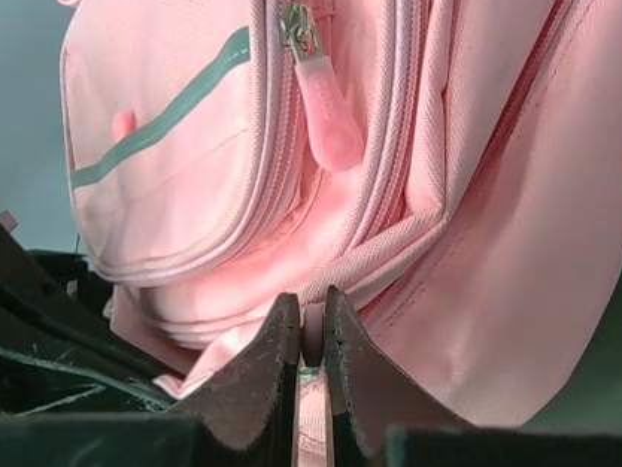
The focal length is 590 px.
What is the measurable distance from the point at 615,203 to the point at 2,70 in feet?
2.194

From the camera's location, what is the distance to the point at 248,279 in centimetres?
19.3

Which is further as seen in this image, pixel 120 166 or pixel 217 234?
pixel 120 166

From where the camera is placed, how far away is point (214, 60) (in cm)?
19.1

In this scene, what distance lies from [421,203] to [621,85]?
5.9 cm

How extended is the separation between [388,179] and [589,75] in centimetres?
5.7

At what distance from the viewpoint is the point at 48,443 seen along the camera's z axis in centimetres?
3.4

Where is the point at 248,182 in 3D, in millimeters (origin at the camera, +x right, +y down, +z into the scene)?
(-18, -15, 171)

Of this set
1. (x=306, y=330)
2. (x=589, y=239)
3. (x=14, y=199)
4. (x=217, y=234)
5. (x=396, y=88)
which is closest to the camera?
(x=306, y=330)

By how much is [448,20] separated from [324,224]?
0.062 m

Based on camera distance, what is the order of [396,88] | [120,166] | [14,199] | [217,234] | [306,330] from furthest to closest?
[14,199] > [120,166] > [217,234] > [396,88] > [306,330]

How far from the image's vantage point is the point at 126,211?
0.261 meters

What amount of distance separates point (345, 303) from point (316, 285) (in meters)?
0.017

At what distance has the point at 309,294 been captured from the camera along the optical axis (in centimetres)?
14.9

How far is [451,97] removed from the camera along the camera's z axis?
142mm

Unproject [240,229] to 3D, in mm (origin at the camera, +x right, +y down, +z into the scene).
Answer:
(-21, -1, 180)

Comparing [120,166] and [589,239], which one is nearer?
[589,239]

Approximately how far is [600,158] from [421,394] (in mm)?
99

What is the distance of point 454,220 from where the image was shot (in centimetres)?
16.1

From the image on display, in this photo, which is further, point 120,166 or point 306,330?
point 120,166

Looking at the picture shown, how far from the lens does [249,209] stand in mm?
175

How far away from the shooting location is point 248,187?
17.2 centimetres

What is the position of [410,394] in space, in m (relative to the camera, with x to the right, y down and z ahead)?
(0.015, 0.024, 0.085)
